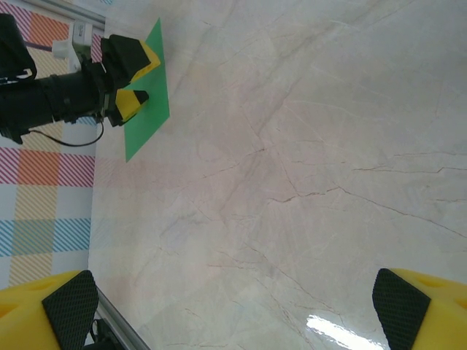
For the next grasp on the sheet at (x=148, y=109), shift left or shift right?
The sheet at (x=148, y=109)? left.
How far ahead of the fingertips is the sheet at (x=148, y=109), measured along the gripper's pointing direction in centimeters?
Approx. 41.8 centimeters.
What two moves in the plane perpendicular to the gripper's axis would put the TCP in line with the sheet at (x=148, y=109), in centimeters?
Move 14.2 centimeters to the left and 4.1 centimeters down.
